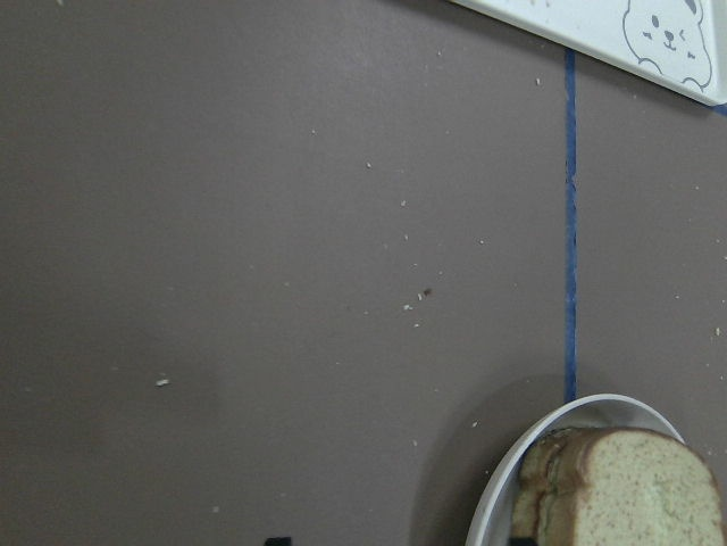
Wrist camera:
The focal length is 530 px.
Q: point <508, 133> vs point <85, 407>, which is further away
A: point <508, 133>
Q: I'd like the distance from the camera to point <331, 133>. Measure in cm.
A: 27.2
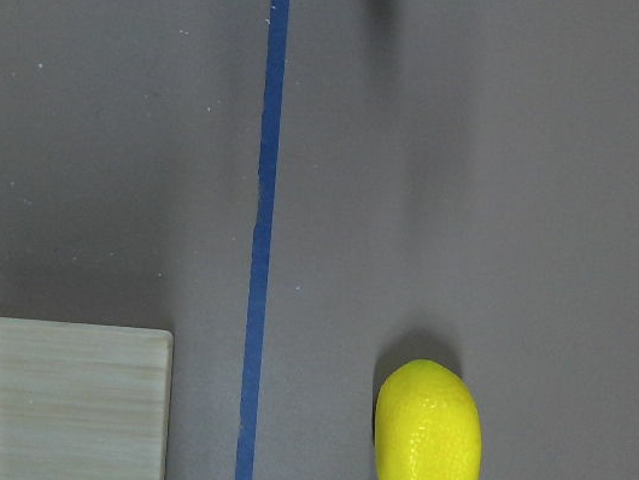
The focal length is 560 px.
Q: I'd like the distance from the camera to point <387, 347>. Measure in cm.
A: 32.3
